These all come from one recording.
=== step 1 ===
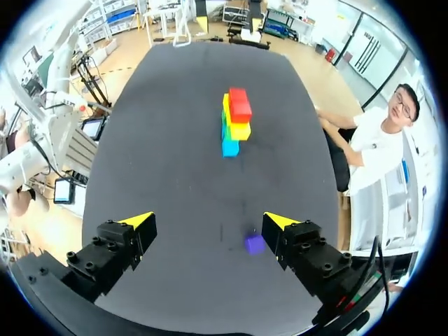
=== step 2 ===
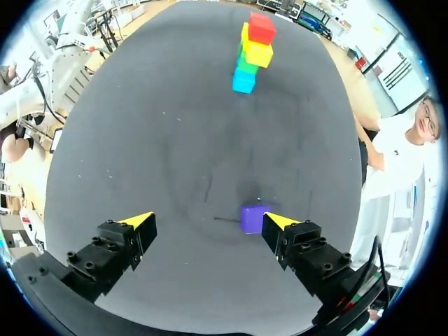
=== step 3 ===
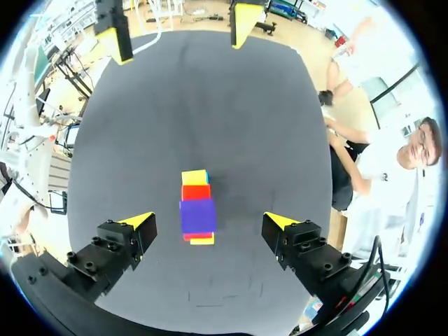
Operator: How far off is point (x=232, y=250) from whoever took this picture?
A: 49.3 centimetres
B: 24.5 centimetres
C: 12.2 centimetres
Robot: B
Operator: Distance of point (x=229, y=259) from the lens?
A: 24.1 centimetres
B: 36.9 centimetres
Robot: A
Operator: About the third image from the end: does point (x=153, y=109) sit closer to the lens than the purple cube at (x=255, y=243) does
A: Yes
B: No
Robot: B
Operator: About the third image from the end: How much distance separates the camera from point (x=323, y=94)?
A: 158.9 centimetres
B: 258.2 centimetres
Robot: A
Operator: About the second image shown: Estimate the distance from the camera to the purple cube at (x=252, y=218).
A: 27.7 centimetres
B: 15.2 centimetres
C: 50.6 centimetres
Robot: B
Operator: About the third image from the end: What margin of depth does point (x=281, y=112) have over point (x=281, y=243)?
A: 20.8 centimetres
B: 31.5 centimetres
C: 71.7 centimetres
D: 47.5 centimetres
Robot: B
